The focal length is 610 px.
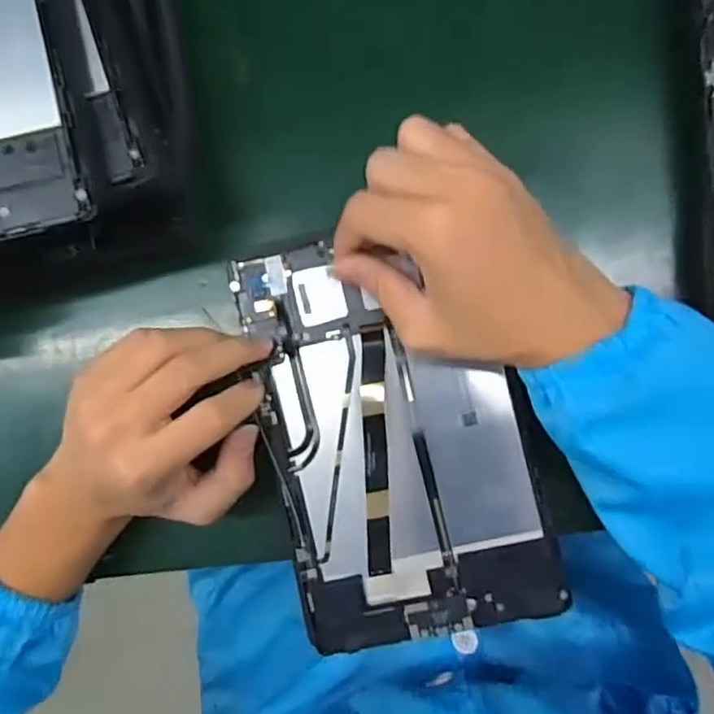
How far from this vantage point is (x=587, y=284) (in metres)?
0.298

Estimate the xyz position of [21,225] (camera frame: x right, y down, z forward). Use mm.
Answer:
(-156, -61, 283)

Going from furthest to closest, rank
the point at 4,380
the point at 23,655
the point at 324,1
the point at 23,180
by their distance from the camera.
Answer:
the point at 324,1 → the point at 4,380 → the point at 23,655 → the point at 23,180

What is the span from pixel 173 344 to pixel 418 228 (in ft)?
0.483

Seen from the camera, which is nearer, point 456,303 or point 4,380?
point 456,303

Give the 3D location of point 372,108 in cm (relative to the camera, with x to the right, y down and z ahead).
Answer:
(1.2, -20.1, 49.4)

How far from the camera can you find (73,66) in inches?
11.47

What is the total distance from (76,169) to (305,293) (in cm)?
13.7

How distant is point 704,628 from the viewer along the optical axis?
31.5 centimetres

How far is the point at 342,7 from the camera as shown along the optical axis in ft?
1.512

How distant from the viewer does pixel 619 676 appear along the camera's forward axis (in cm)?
46.2

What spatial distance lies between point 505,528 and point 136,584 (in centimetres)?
39.8

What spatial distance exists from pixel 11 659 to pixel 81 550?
66mm

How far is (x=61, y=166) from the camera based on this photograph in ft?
0.924

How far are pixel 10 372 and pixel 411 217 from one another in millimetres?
286

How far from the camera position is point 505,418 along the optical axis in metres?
0.350

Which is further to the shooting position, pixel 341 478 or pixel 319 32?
pixel 319 32

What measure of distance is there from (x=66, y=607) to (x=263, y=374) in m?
0.185

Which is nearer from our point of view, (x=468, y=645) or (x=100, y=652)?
(x=468, y=645)

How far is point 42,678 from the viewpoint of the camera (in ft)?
1.185

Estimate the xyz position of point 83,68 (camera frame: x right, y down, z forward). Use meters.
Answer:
(-0.134, -0.141, 0.299)

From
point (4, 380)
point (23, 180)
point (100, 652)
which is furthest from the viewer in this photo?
point (100, 652)

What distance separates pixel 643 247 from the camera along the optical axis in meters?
0.366
